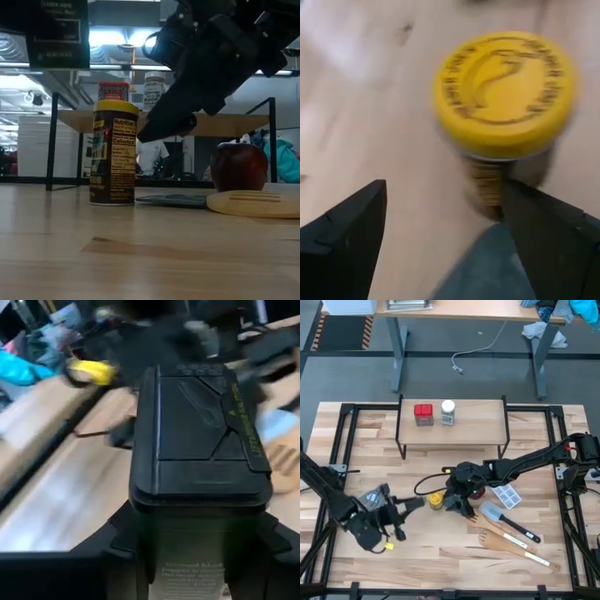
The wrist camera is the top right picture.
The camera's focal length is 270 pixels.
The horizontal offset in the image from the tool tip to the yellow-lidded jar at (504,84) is 16 mm right.
